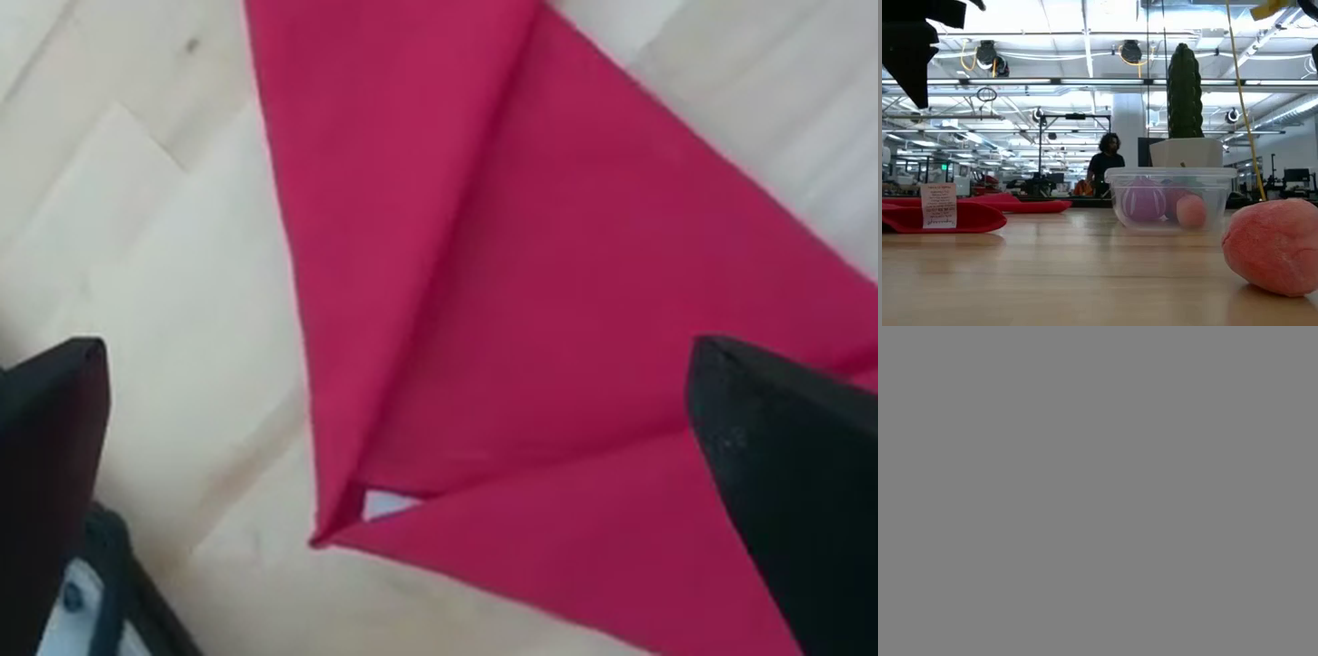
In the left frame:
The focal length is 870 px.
Query: What is the lateral distance, with direction, from the gripper tips to the red cloth @ <534, 199>, in mm? Digits only. Use signs: + is right.
Result: 50
Query: In gripper-forward terms, how far away is the red cloth @ <534, 199> from the tips, in mm? Digits only.
Result: 143
